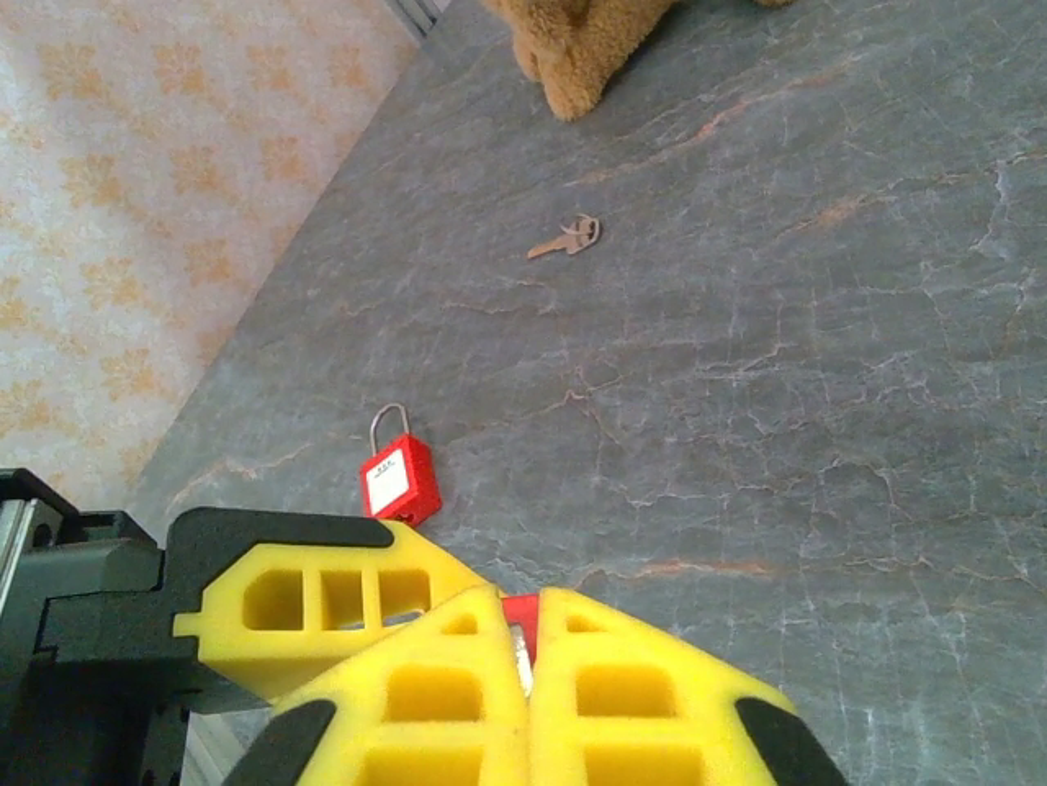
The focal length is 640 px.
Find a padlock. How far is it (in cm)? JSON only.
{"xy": [398, 475], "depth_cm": 34.6}
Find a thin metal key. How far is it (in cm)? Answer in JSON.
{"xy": [579, 236], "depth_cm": 38.7}
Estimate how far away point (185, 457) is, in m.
0.56
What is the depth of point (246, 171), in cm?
69.0
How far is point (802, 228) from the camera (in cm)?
29.8
